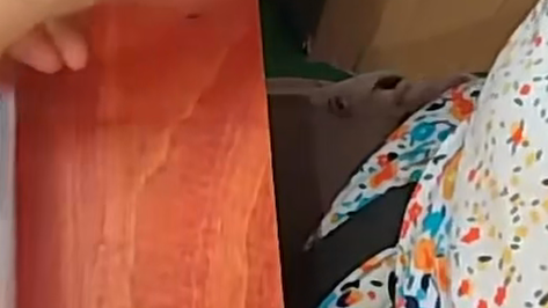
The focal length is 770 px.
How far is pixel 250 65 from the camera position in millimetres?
345

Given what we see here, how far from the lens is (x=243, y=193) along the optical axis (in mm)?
326

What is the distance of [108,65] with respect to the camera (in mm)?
337

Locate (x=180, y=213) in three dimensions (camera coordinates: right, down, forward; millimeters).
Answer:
(-40, 25, 320)

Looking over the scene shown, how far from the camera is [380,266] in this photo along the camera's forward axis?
360mm

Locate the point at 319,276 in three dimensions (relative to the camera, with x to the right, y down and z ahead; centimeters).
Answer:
(2.0, 5.7, 36.6)

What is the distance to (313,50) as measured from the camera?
1.077 meters

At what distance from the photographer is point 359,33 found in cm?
107.7

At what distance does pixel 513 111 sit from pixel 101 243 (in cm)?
16.3

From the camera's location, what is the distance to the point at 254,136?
1.098 feet

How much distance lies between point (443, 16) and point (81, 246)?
0.758 meters

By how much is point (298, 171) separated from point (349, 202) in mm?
34

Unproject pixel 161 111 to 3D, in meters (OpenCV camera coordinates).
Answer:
(-0.050, -0.019, 0.335)

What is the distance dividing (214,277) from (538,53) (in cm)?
14.5

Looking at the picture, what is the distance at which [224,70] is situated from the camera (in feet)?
1.126

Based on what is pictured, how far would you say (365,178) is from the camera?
39.3cm
